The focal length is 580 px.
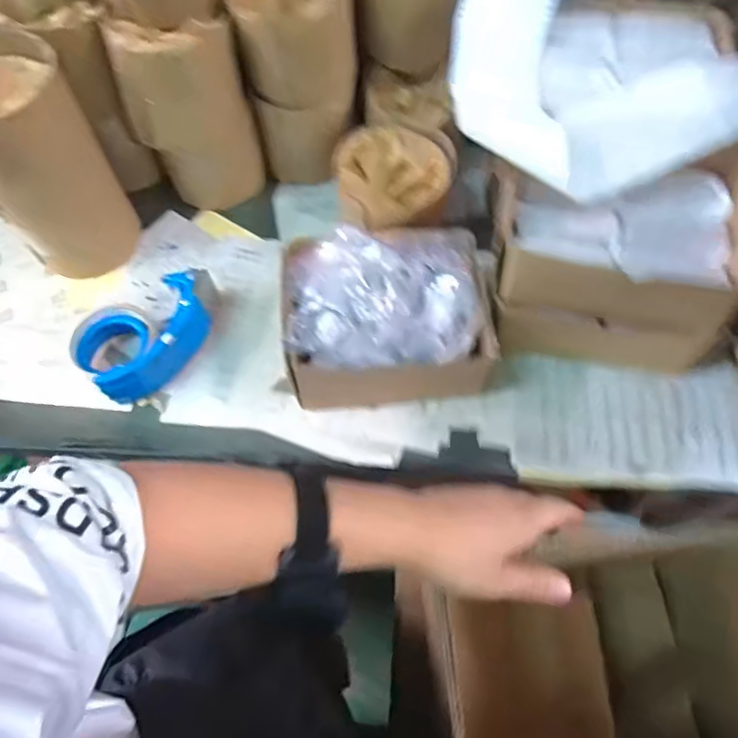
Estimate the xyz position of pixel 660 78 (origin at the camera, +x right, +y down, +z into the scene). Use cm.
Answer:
(26.1, -26.0, 51.6)

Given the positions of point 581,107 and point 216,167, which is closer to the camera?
point 581,107

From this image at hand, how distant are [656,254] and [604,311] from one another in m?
0.065

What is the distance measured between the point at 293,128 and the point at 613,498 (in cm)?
67.1

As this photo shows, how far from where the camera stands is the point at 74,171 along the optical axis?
21.77 inches

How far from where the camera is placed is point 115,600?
0.819 ft

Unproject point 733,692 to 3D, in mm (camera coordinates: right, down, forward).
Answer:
(308, 274, 486)

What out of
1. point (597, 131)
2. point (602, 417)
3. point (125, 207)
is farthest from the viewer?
point (125, 207)

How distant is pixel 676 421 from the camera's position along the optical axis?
1.840 feet

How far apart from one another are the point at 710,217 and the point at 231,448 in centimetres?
48.2

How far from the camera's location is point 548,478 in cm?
55.1

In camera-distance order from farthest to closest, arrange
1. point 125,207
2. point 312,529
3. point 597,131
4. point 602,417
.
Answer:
point 125,207, point 602,417, point 597,131, point 312,529

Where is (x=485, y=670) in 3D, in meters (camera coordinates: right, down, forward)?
(0.121, 0.315, 0.602)

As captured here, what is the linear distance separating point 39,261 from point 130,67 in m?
0.264

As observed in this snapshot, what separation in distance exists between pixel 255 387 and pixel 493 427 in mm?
245

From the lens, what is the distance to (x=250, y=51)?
21.68 inches

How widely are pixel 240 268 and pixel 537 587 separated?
0.458m

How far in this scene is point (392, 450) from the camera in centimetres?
56.2

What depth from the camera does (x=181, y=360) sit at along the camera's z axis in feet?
1.974

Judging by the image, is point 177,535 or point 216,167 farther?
point 216,167

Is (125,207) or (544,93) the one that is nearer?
(544,93)

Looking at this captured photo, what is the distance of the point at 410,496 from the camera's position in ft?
1.251

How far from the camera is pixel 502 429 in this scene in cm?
56.9
